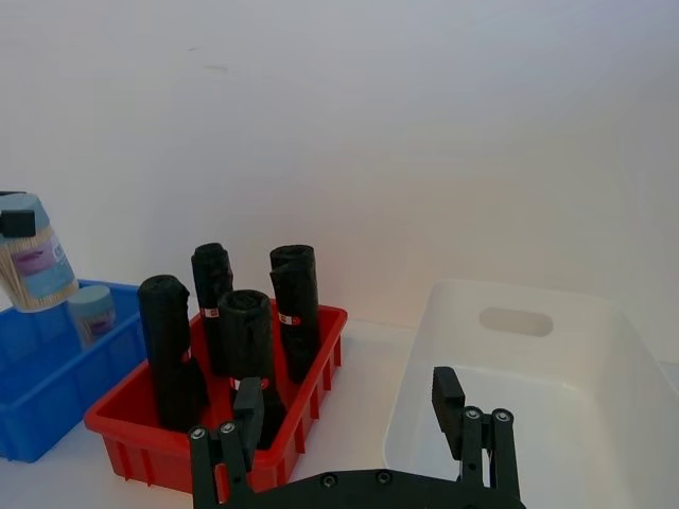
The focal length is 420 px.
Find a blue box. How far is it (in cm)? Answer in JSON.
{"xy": [53, 379], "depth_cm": 39.6}
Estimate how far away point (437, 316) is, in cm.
48.1
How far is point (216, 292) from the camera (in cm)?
45.7
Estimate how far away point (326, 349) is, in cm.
44.3
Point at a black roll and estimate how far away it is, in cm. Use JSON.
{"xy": [180, 389], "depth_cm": 39.8}
